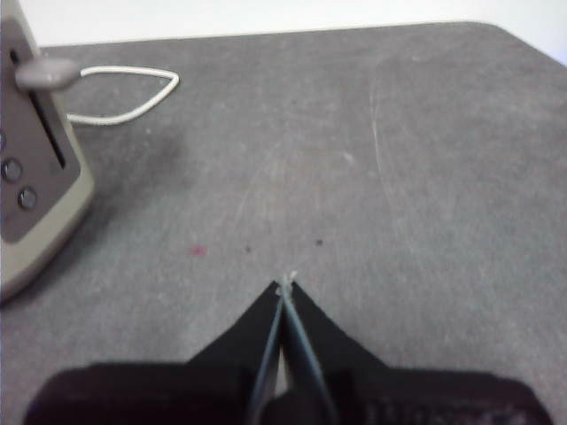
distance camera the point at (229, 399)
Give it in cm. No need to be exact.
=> Roughly 5 cm.
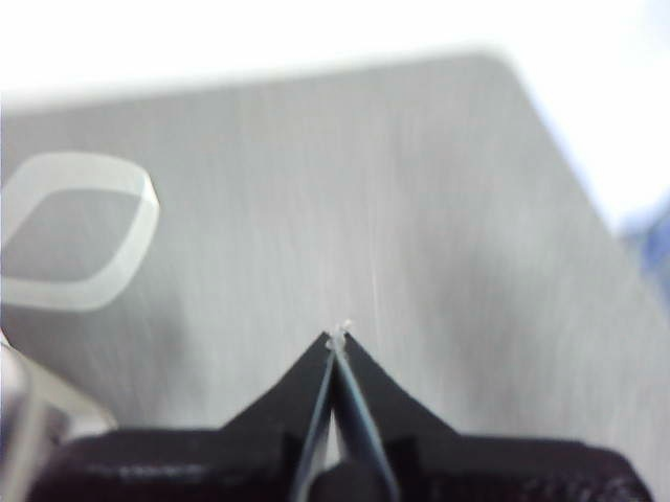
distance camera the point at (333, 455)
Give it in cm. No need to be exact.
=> Roughly 35 cm.
